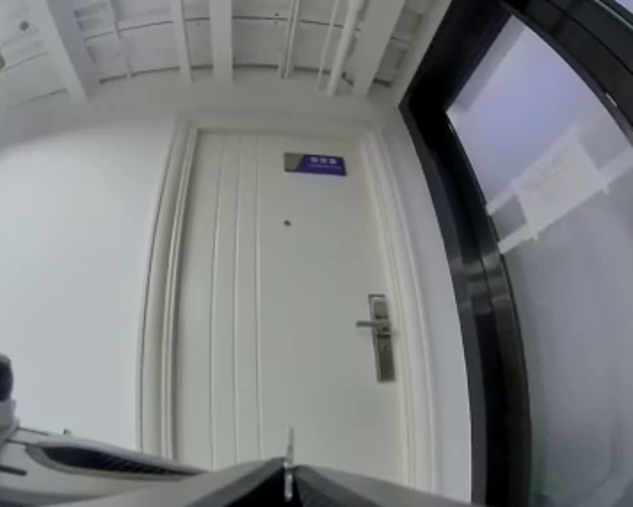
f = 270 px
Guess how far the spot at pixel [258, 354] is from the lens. around 83.5 centimetres
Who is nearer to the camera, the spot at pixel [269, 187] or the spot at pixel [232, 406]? the spot at pixel [232, 406]
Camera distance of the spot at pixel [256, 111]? around 134.4 centimetres
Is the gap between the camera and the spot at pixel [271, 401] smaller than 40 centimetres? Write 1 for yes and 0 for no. 0
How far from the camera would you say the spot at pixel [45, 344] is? around 64.9 centimetres
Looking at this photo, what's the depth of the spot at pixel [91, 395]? around 61.5 centimetres
